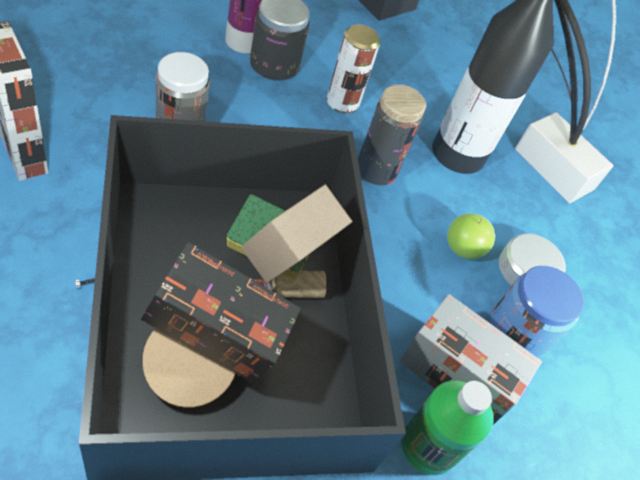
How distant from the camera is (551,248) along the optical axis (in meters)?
0.967

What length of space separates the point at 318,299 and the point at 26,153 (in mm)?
406

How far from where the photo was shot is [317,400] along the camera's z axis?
0.802 m

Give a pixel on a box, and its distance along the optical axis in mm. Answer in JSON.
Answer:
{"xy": [470, 355], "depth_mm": 789}

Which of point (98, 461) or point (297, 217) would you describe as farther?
point (297, 217)

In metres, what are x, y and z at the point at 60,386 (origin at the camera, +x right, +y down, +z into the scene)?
(-0.281, 0.158, 0.755)

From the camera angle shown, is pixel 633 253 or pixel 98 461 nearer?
pixel 98 461

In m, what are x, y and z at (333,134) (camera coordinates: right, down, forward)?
(0.017, -0.135, 0.891)

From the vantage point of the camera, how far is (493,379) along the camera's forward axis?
77.7 cm

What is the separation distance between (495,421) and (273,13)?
0.645m

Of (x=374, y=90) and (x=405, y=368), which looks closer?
(x=405, y=368)

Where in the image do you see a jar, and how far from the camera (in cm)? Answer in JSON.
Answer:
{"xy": [182, 87], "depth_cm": 86.5}

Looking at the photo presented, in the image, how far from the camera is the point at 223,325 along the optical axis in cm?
68.4

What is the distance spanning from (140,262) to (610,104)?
2.865ft

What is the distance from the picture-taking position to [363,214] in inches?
32.40

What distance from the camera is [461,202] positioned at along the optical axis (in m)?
1.032

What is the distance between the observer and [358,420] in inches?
31.40

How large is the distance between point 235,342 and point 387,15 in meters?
0.782

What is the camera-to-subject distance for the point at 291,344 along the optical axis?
83.7 cm
